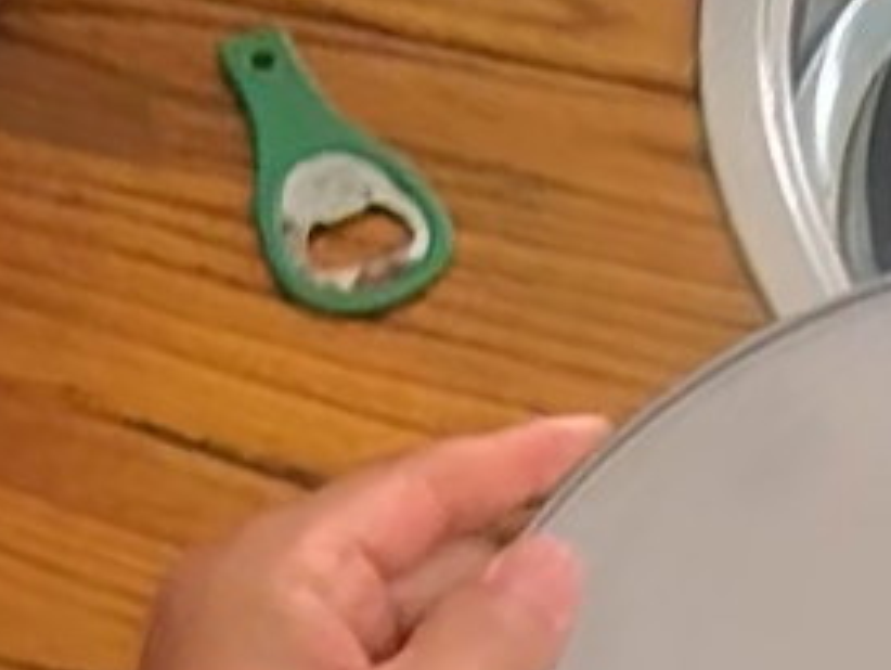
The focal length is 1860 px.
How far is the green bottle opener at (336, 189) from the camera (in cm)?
47.4
